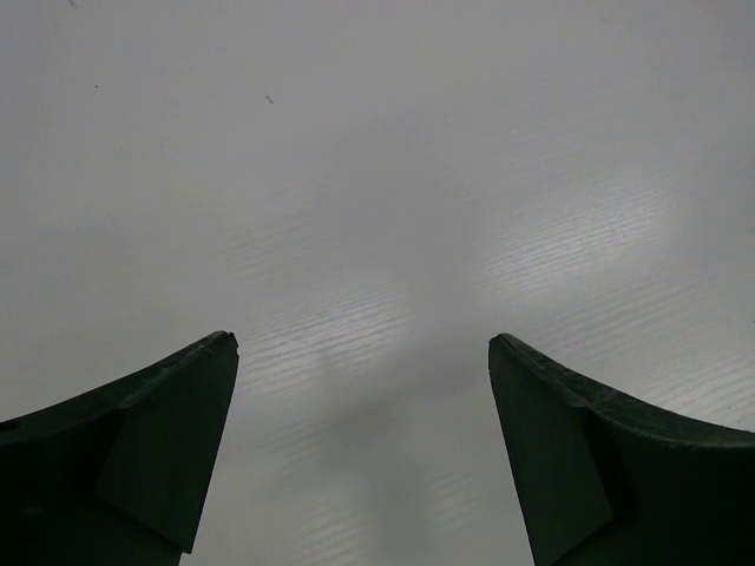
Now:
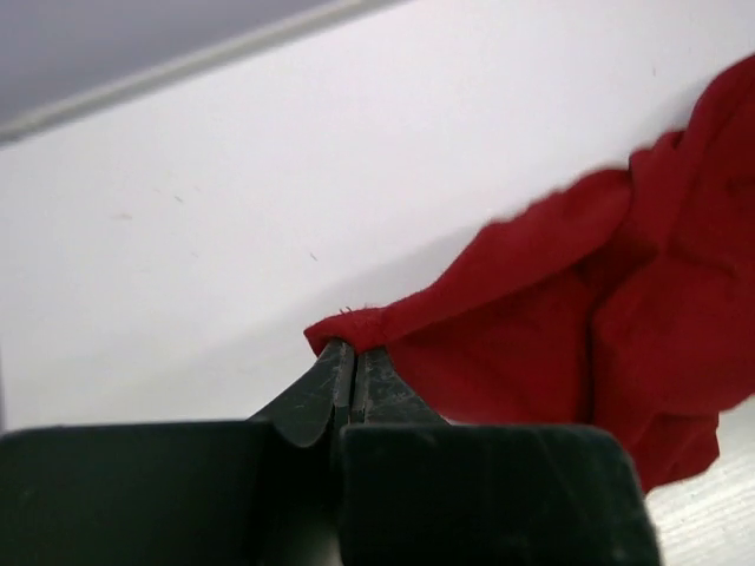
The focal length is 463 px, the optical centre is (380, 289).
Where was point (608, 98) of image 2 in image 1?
out of view
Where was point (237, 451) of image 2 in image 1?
on the gripper
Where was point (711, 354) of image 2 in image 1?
out of view
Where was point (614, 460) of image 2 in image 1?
on the gripper
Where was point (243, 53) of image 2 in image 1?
out of view
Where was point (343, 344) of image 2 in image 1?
on the gripper
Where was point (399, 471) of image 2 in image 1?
on the gripper
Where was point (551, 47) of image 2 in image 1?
out of view
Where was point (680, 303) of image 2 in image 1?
out of view
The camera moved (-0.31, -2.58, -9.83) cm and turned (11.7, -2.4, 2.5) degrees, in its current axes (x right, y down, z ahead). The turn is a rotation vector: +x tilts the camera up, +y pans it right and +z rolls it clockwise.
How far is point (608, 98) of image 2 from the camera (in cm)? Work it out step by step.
Same point in image 1: out of view, so can't triangulate
Depth ≈ 42.4 cm
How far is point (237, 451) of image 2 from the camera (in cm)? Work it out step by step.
Same point in image 1: it moves with the camera, so can't triangulate
Depth ≈ 3.6 cm
